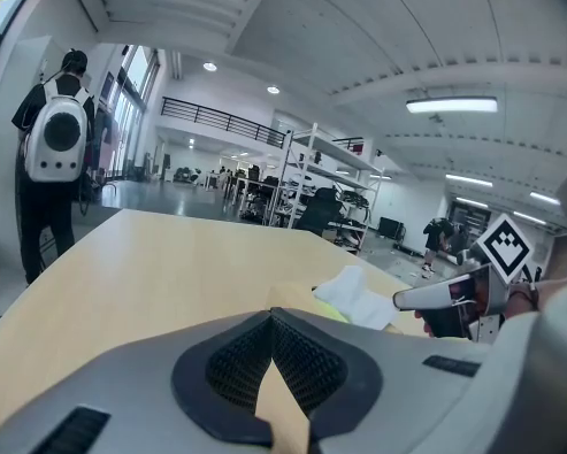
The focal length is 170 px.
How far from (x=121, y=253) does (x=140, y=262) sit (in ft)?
0.20

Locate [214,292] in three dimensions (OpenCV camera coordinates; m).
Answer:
(-0.130, 0.126, 0.302)

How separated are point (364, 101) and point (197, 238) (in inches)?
133.02

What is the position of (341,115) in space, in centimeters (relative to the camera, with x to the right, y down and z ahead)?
(111.4, -209.9, 291.1)

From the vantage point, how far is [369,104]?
2505 mm

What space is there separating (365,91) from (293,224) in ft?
7.45

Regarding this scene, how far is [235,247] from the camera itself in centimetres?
54.7

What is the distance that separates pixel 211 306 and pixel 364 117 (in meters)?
4.03

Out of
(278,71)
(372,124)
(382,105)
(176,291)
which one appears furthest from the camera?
(372,124)

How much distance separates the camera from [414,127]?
2672mm

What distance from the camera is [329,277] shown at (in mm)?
519

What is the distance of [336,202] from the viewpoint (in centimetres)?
197.2

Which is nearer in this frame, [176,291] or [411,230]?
[176,291]

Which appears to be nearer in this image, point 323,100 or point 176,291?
point 176,291

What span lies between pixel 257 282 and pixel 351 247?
336.0 centimetres

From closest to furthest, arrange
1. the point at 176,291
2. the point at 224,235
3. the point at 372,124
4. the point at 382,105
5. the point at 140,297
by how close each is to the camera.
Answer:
the point at 140,297 < the point at 176,291 < the point at 224,235 < the point at 382,105 < the point at 372,124

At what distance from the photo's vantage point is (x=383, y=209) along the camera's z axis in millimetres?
5695

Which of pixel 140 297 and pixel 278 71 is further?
pixel 278 71

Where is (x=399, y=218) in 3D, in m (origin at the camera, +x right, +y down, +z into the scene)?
(3.972, -0.279, 5.423)

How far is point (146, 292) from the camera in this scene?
0.23 m

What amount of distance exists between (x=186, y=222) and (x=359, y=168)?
3604 mm

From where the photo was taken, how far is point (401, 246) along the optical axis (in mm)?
5390

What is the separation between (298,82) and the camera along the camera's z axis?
2.27 meters
